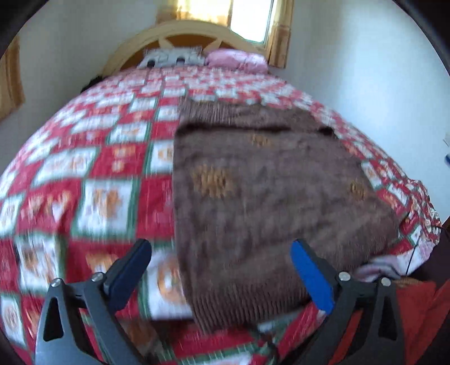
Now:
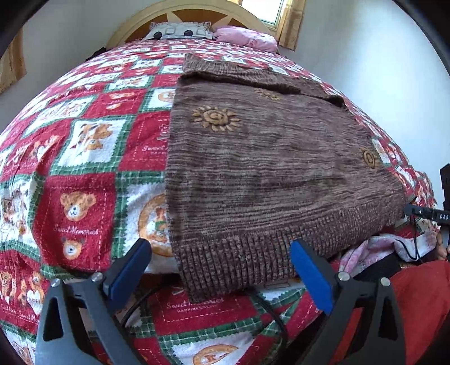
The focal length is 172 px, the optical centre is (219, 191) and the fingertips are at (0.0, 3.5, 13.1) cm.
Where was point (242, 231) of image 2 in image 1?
[238, 283]
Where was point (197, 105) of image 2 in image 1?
[194, 169]
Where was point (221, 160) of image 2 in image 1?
[219, 228]
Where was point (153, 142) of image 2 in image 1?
[161, 208]
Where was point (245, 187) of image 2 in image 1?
[240, 249]
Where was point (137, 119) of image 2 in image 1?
[142, 186]
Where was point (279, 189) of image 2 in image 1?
[268, 247]
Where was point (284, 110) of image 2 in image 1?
[274, 158]
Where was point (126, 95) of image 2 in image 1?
[128, 150]
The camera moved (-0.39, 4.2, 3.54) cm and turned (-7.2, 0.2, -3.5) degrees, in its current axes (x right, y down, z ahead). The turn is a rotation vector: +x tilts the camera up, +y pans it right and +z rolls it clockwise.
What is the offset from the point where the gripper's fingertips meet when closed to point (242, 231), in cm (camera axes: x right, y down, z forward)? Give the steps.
Same point in image 1: (238, 283)
Lens distortion: too large to triangulate
Estimated depth ≈ 12.3 cm
Right of the camera = (x - centre x) · depth / focal length = (242 - 219) · 12.3 / 172 = 1.6 cm
Down from the camera = (y - centre y) · depth / focal length = (231 - 191) · 12.3 / 172 = 2.9 cm
From the fingertips = (right, down, depth) - fingertips = (1.6, 2.9, 12.3) - (0.0, 3.5, 13.1) = (1.6, -0.6, -0.8) cm
Between the fingers? yes
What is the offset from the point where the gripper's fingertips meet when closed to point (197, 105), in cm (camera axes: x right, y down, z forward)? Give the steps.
Same point in image 1: (194, 169)
Lens distortion: too large to triangulate
Estimated depth ≈ 19.5 cm
Right of the camera ≈ -2.9 cm
Down from the camera ≈ -10.7 cm
From the fingertips = (right, down, depth) - fingertips = (-2.9, -10.7, 19.5) - (0.0, 3.5, 13.1) = (-2.9, -14.2, 6.4) cm
Between the fingers? no
